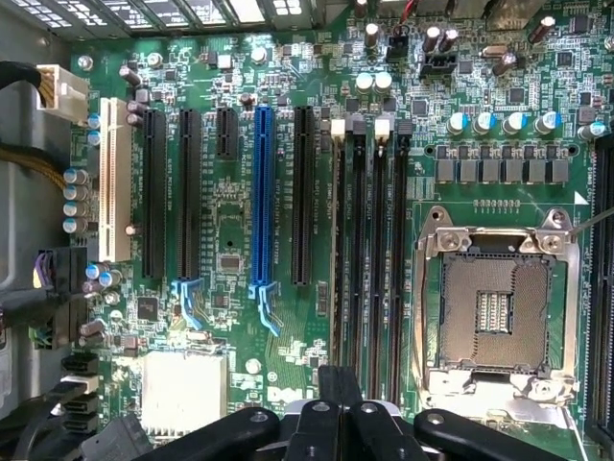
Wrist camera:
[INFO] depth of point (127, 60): 8 inches
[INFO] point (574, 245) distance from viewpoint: 7 inches
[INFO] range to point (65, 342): 8 inches
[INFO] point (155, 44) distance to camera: 8 inches
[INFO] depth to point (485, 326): 7 inches
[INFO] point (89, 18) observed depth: 8 inches
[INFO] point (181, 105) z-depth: 8 inches
